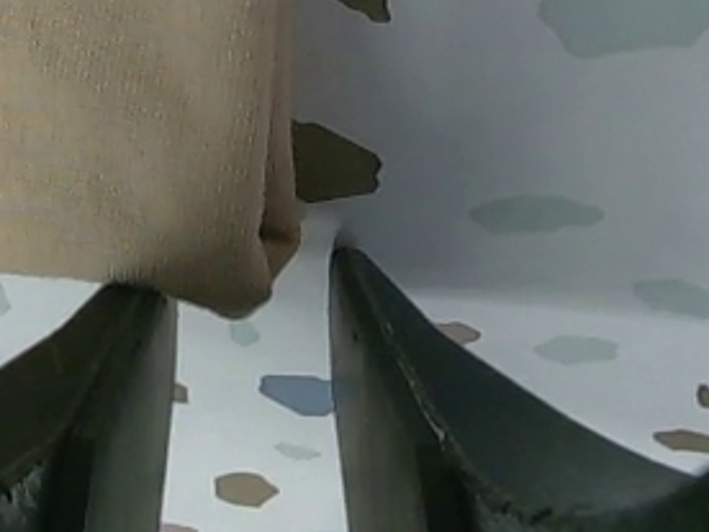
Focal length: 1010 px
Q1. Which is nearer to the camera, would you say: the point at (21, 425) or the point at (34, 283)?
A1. point at (21, 425)

